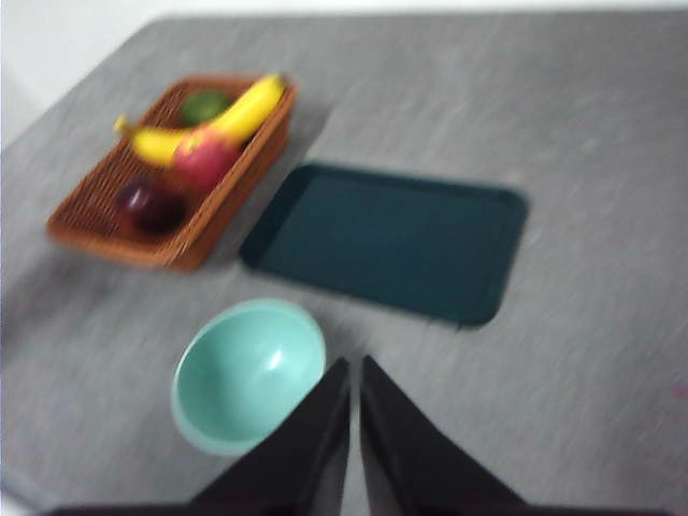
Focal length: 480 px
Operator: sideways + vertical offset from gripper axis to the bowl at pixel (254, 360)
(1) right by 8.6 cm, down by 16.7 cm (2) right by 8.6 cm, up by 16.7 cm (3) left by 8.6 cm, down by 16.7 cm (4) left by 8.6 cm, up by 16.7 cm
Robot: 3
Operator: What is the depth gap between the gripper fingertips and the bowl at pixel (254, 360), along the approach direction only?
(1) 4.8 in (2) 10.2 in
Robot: 2
